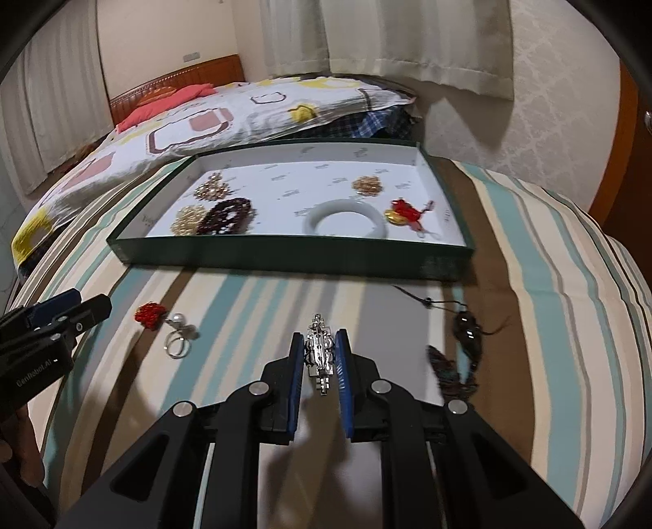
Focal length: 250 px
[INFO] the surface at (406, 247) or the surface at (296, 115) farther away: The surface at (296, 115)
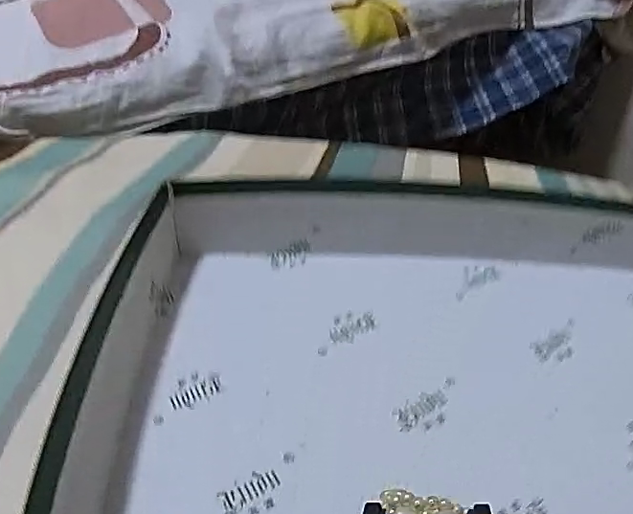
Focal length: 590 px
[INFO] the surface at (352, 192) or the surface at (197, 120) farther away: The surface at (197, 120)
